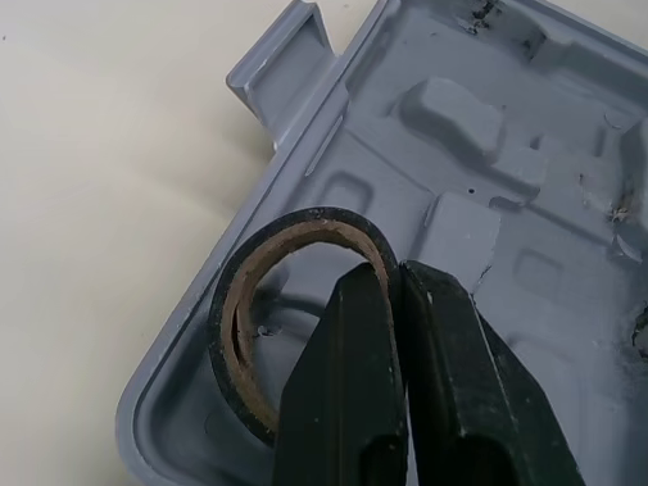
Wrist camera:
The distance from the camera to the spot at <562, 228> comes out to 6.1 inches.
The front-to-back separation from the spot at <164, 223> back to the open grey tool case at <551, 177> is 0.9 inches.
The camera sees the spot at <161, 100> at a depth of 6.2 inches.
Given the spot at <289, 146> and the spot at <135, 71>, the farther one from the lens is the spot at <135, 71>.
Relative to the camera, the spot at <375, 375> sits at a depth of 2.5 inches.
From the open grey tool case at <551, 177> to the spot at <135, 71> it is 5.5 inches.
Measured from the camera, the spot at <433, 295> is 3.1 inches away.
